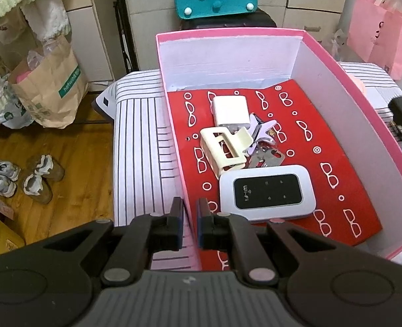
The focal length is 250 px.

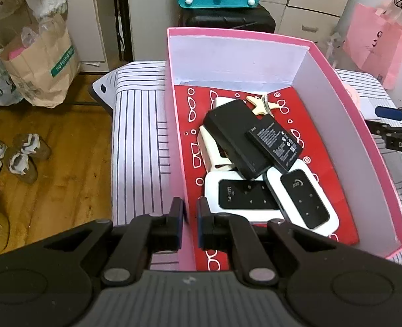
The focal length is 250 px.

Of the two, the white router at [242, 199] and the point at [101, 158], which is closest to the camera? the white router at [242, 199]
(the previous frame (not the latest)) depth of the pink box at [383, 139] 200 mm
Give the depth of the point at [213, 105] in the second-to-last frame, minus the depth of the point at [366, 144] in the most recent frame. 79 mm
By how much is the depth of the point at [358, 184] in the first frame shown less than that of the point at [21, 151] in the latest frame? 688 mm
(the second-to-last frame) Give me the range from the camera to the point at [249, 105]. 328 mm
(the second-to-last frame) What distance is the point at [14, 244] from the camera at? 734 mm
